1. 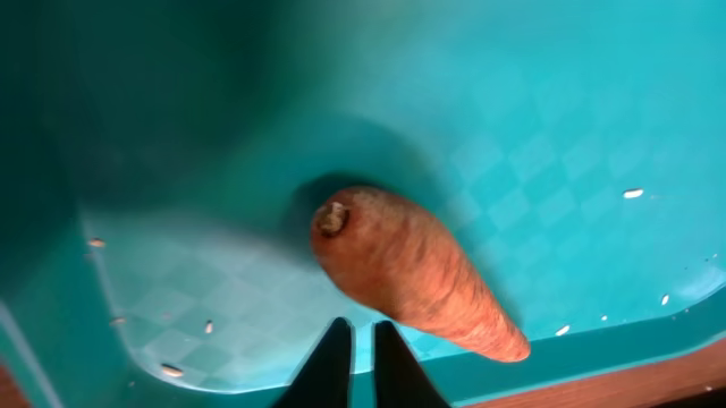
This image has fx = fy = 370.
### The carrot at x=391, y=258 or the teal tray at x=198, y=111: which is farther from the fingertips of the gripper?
the teal tray

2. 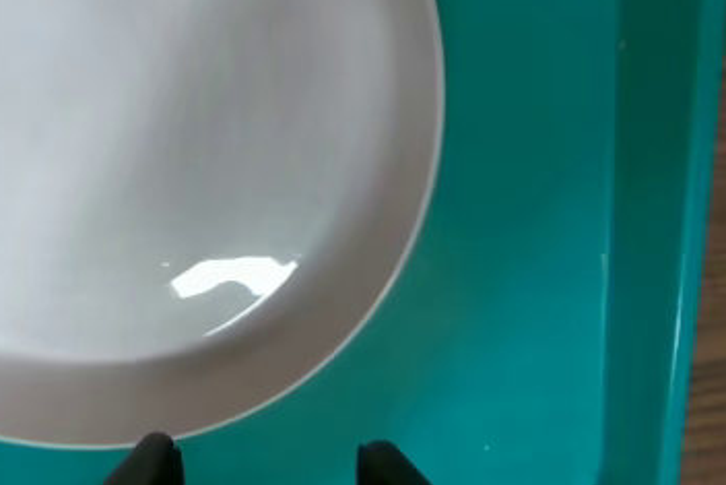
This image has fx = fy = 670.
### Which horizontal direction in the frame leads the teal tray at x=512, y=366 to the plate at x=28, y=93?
left

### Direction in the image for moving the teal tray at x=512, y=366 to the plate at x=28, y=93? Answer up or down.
up

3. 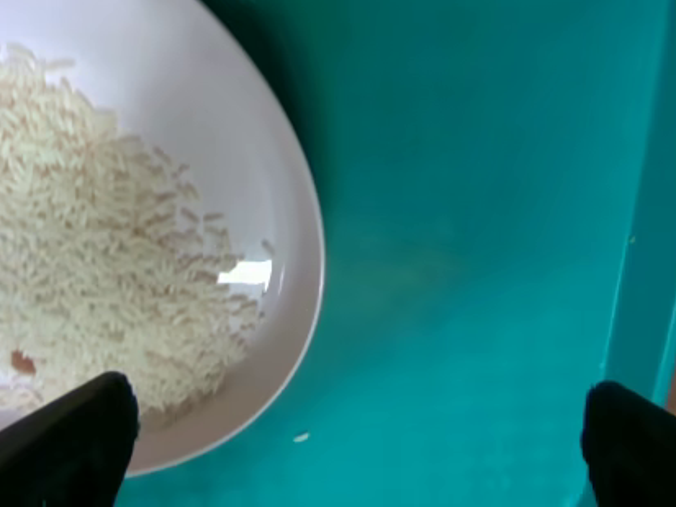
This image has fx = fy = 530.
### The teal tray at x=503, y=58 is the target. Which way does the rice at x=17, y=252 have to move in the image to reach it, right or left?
right

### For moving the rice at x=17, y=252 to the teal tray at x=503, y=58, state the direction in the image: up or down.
up

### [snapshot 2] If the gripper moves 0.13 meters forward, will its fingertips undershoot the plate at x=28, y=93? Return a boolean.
false

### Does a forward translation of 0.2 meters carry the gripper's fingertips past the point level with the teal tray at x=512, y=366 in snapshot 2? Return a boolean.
true

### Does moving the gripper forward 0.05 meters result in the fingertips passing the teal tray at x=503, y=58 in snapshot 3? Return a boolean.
false

